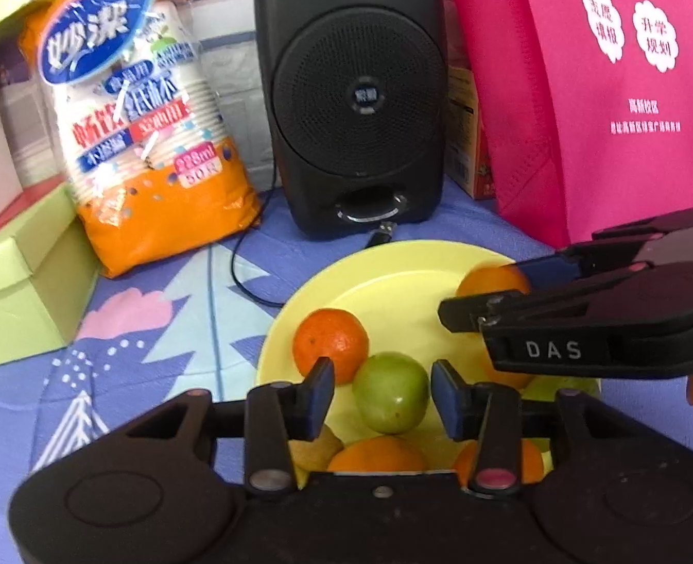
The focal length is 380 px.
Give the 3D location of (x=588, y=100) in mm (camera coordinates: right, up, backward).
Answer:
(164, 126, -204)

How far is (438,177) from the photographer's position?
28.1 centimetres

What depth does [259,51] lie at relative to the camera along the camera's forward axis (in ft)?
0.691

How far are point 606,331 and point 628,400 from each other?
0.138 m

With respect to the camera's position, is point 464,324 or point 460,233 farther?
point 460,233

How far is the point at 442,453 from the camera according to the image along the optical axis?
0.556ft

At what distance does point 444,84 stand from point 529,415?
0.226m

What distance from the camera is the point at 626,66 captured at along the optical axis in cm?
21.8

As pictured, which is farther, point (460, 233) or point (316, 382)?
point (460, 233)

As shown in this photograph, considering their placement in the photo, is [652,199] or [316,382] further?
[652,199]

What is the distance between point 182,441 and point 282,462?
2.3 cm

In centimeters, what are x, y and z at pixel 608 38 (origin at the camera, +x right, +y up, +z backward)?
(20.2, 19.3, -20.4)

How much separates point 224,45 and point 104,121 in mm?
133

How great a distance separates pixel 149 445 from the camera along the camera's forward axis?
0.219 feet

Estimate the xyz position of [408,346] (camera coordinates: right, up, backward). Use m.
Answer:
(0.035, -0.037, -0.219)

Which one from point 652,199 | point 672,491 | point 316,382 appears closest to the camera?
point 672,491

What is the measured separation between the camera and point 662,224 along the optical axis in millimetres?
142

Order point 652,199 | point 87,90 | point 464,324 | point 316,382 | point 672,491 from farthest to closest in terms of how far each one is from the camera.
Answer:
point 652,199
point 87,90
point 464,324
point 316,382
point 672,491

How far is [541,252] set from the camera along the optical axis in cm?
25.3

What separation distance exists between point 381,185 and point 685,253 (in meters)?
0.210

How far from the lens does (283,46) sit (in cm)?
20.2

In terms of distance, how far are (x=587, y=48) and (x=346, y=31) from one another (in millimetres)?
171

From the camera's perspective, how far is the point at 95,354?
0.747ft
